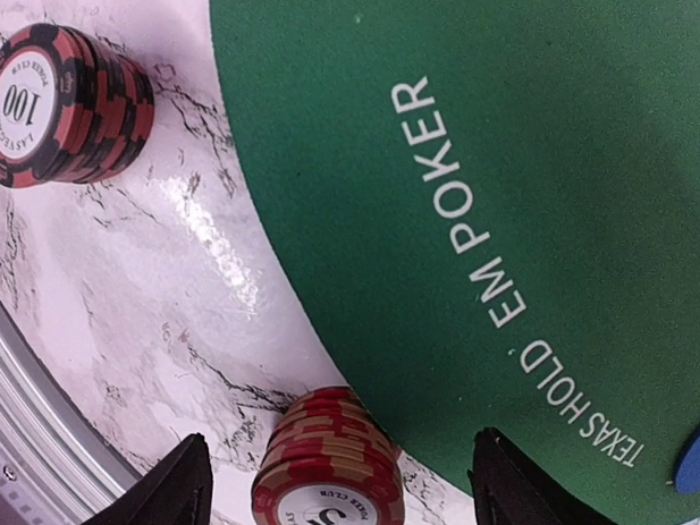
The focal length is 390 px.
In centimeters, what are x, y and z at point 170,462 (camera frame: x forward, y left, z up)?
(7.5, 4.1, -4.6)

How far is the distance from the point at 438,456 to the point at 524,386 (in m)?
0.035

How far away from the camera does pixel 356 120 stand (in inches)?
3.74

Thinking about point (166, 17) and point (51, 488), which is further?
point (51, 488)

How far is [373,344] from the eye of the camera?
106mm

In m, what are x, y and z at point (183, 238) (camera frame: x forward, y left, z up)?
(0.105, 0.048, 0.007)

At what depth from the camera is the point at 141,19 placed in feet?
0.301

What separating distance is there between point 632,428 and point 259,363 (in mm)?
138

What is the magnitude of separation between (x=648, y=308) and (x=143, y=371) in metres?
0.170

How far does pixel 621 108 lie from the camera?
90 mm

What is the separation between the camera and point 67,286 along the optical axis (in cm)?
11.1

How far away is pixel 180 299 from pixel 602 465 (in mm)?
163

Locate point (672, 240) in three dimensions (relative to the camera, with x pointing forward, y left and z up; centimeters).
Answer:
(9.8, -10.5, 0.7)

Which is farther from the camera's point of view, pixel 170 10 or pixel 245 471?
pixel 245 471

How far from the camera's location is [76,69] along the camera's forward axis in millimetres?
61

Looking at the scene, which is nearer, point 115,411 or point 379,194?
point 379,194

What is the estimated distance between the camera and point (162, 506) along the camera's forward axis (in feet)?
0.208

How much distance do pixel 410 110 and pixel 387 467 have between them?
0.090 meters

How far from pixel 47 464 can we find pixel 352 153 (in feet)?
0.657

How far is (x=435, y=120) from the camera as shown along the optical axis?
94mm

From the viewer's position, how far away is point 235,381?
11.5 cm
